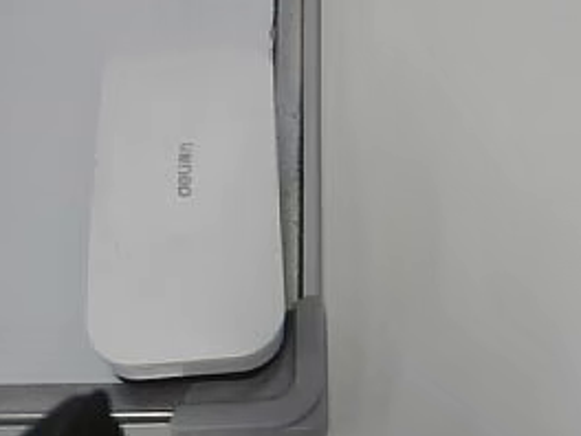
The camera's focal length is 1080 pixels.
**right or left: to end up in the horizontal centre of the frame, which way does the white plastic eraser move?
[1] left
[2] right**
2

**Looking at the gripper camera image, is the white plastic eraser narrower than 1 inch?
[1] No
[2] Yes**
1

